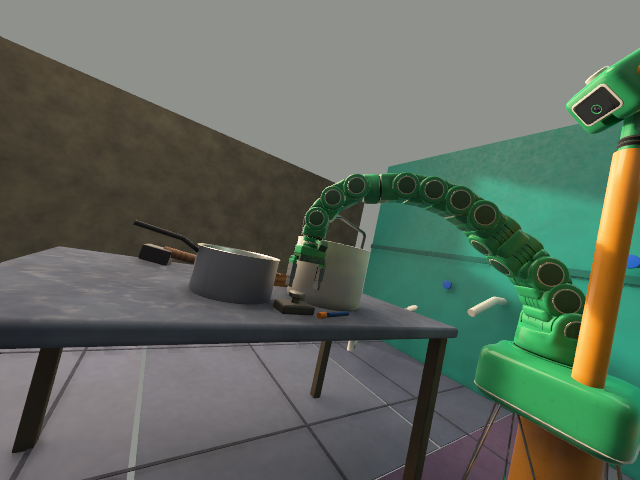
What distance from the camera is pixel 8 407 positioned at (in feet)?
3.770

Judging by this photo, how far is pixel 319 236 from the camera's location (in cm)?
76.2

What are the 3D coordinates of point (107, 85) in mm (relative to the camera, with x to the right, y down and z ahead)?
(-2775, -2017, 3184)

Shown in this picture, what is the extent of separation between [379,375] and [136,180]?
3.955 metres

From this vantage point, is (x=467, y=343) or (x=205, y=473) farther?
(x=467, y=343)

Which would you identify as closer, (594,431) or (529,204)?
(594,431)

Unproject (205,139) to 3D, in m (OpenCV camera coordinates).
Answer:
(-1.811, -1.589, 3.857)

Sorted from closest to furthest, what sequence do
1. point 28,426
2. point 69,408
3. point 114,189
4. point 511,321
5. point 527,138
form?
point 28,426 → point 69,408 → point 511,321 → point 527,138 → point 114,189

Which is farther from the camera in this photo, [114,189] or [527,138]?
[114,189]

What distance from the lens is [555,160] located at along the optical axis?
2.314 metres

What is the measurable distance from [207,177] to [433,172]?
341.5cm

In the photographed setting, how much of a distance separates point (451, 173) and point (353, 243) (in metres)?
2.884

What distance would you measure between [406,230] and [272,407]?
278.2 cm

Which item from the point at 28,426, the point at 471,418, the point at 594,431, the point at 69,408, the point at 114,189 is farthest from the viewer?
the point at 114,189

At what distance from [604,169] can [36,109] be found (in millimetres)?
5843

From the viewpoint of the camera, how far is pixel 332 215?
2.503 ft

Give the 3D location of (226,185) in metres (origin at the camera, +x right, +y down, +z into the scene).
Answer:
(-1.564, -0.912, 4.080)

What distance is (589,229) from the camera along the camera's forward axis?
6.682ft

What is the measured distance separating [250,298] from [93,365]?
1.615 metres

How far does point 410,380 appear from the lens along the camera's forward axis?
2392 millimetres

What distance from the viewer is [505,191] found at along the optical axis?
260.0cm

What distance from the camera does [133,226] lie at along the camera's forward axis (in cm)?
344.1

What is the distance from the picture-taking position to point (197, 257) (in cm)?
78.7
